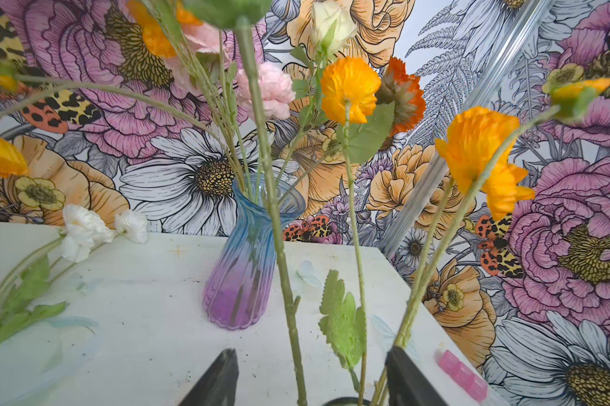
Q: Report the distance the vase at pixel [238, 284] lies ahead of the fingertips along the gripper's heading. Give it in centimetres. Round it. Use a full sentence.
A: The forward distance from the fingertips along the tool axis to the vase at pixel [238, 284] is 24 cm.
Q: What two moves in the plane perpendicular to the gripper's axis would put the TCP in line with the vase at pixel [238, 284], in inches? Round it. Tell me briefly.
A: Go 4 in left and 7 in down.
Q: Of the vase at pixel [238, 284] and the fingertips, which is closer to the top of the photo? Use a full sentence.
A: The vase at pixel [238, 284] is nearer the top of the photo than the fingertips.
